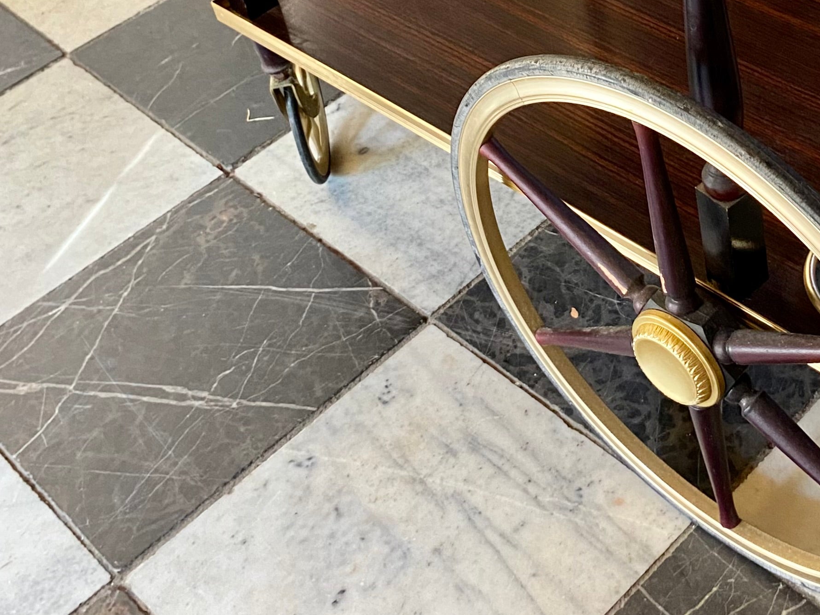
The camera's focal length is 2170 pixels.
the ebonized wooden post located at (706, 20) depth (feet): 3.4
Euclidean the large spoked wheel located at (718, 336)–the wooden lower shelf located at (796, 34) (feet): 0.9
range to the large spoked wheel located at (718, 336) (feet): 3.6
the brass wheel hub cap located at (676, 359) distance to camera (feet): 3.6
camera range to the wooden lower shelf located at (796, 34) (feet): 4.3
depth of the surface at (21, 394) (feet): 4.5
